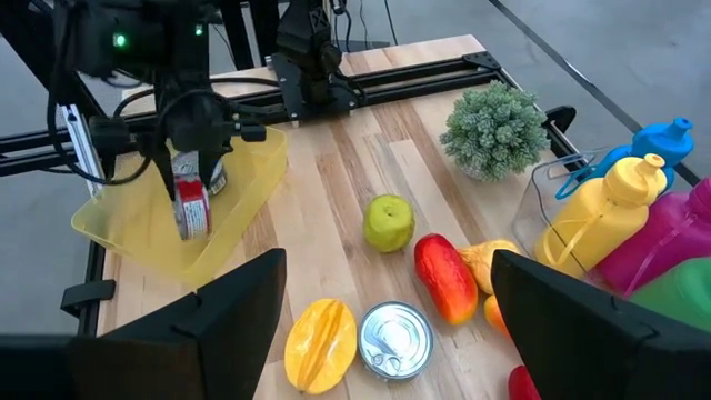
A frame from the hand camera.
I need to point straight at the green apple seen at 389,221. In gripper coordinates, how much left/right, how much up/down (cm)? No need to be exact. right by 3 cm and down by 13 cm
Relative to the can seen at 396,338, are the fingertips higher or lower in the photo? higher
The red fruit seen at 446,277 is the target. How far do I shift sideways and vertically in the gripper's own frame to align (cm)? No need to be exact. right by 10 cm and down by 18 cm
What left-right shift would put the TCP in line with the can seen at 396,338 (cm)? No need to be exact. right by 4 cm
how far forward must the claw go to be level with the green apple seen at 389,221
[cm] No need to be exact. 33 cm
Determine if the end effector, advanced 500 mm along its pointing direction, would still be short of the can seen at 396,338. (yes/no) no
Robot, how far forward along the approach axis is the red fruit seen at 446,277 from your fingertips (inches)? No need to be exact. 11 in
